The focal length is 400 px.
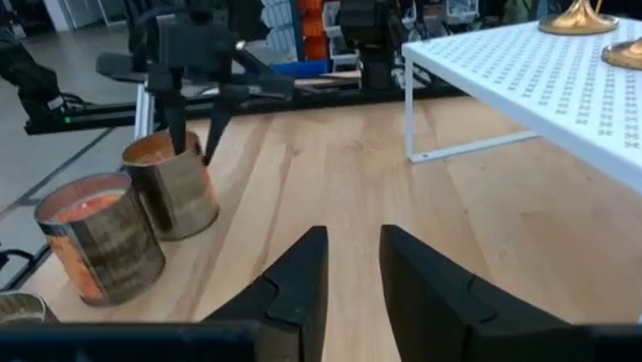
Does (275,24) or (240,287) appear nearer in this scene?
(240,287)

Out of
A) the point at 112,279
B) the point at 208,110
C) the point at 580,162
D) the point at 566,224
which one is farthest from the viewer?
the point at 208,110

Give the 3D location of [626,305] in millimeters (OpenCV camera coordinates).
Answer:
(212, 86, 281)

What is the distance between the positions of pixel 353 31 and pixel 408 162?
0.24 m

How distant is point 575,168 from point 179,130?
0.41 m

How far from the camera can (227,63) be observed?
34.1cm

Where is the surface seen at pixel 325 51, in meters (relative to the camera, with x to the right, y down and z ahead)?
(0.028, -0.849, 2.615)

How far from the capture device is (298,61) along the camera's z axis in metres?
2.72

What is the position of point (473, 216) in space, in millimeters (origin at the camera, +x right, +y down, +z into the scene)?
(144, 34, 382)

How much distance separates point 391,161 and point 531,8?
2.27 meters

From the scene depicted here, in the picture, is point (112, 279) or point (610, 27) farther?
point (610, 27)

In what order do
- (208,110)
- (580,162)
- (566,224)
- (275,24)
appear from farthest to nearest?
1. (275,24)
2. (208,110)
3. (580,162)
4. (566,224)

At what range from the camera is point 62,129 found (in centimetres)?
71.7

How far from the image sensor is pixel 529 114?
25.1 cm

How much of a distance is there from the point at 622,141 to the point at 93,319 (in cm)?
38.2

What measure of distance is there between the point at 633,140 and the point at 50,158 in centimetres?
318.6

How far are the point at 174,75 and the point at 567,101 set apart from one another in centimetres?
31.5

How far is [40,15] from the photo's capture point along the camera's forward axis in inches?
187.66

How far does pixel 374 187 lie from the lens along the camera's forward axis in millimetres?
446

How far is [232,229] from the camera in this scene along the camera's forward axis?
409mm

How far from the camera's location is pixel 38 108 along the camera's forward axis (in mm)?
693

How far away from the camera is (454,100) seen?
0.63 meters

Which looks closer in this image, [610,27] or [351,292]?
[351,292]
